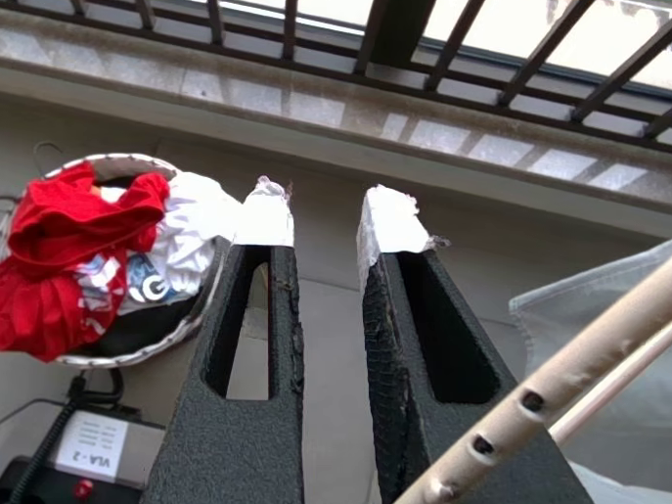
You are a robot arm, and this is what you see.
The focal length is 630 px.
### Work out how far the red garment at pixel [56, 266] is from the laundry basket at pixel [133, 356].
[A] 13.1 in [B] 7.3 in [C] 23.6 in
B

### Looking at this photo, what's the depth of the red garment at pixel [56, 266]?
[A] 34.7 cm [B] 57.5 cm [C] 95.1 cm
C

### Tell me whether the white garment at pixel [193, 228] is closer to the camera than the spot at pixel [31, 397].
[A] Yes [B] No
A

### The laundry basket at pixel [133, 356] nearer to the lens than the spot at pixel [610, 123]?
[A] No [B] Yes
B

